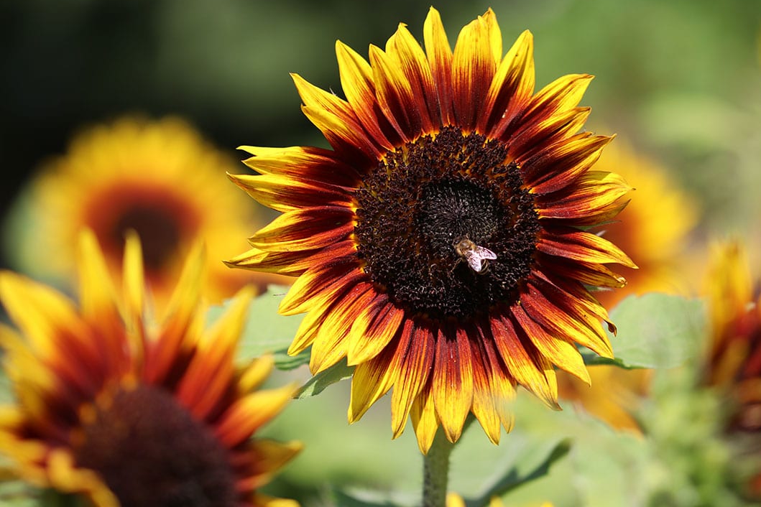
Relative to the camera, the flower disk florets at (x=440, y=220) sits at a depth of 47.0 cm.
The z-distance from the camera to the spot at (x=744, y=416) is 52.7 cm.
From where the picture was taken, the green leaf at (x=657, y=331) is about 46.1 cm away.
